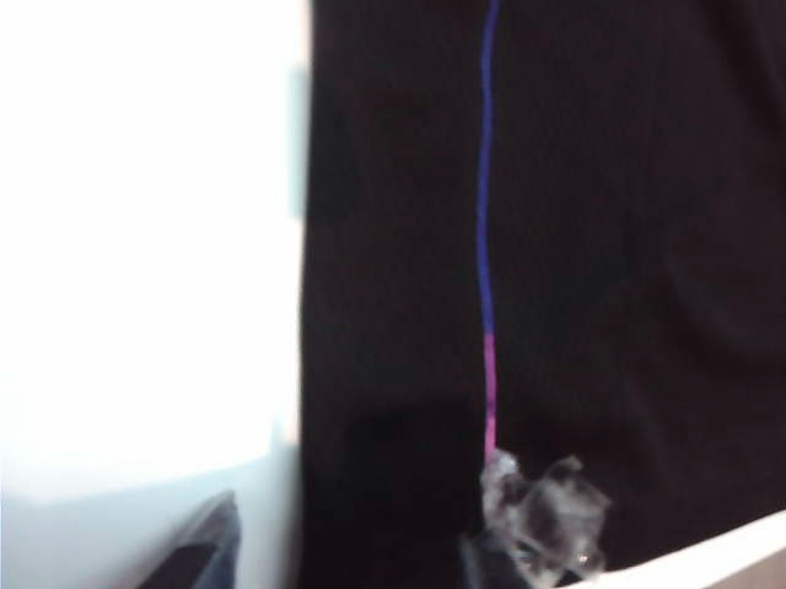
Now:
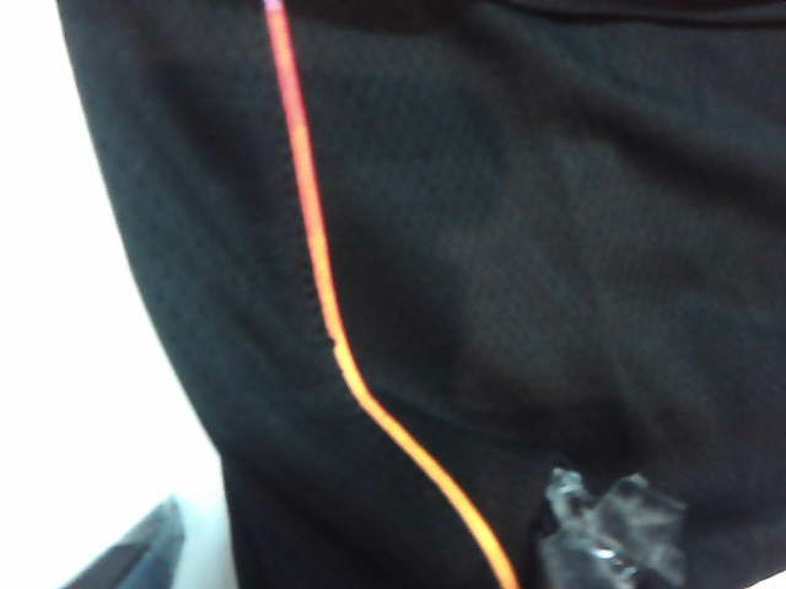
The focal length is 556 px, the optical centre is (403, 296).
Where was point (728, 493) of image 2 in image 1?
[691, 261]
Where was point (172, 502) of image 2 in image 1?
on the gripper
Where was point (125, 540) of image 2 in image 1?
on the gripper
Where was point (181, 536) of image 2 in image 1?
on the gripper
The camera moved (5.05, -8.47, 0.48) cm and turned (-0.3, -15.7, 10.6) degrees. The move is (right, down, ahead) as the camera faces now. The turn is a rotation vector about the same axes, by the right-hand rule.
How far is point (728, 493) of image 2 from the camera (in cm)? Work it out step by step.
Same point in image 1: (691, 261)
Lens distortion: small
Without the rotation = (691, 261) rotated by (0.3, 15.7, -10.6) degrees = (907, 171)
Shift in y = 171 - 493 = -322 px
Pixels from centre = 171 - 296 = -125 px
Depth = (focal length * move down - pixels from centre * move ahead) / shift = (556 * (-8.47) - (-125) * 0.48) / (-322) = (-4709.32 - (-60)) / (-322) = -4649.32 / (-322) = 14.4 cm
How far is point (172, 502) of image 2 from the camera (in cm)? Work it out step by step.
Same point in image 1: it moves with the camera, so can't triangulate
Estimated depth ~ 9.4 cm
